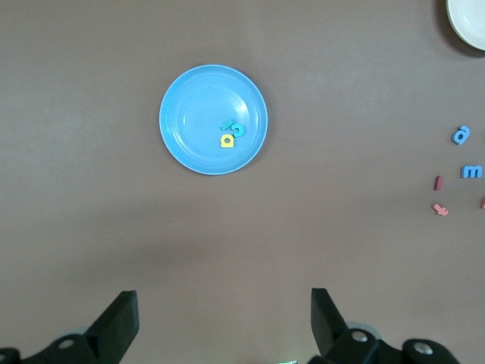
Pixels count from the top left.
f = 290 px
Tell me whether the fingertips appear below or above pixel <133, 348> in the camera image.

In the camera image, the fingertips are above pixel <133, 348>.

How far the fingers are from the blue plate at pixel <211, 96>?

The blue plate at pixel <211, 96> is 17 in away.

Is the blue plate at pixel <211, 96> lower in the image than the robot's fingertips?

No.

